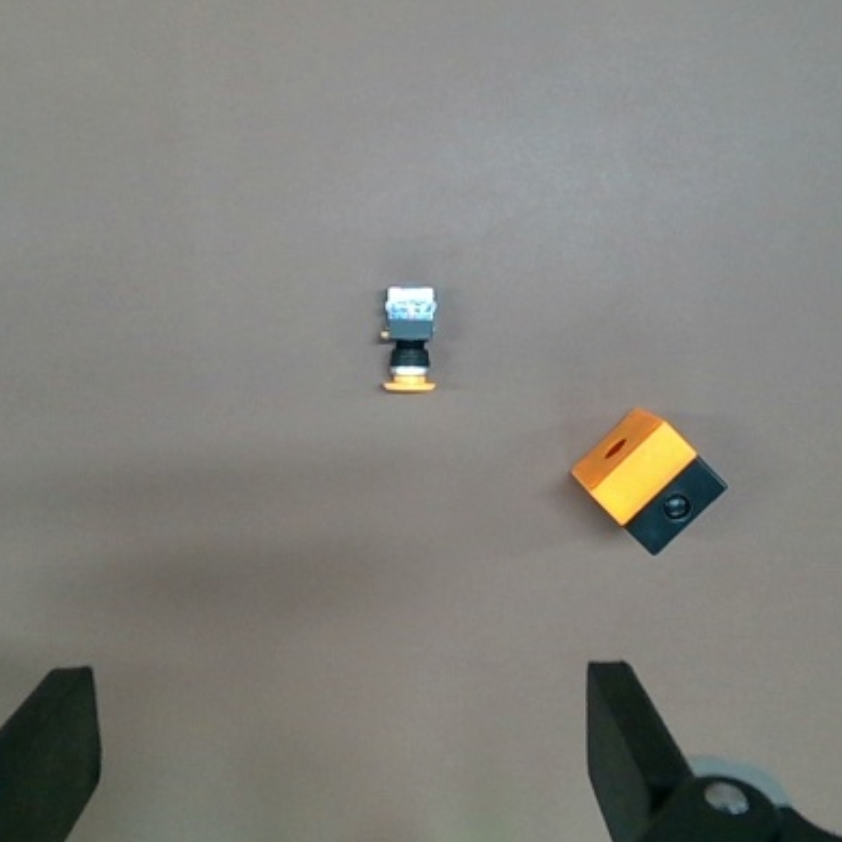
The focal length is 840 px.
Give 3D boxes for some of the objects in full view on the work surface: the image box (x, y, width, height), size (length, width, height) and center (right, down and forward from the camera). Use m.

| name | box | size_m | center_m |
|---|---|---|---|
| orange and black box | [573, 409, 155, 144] | [0.074, 0.070, 0.078] | [0.159, 0.037, 0.612] |

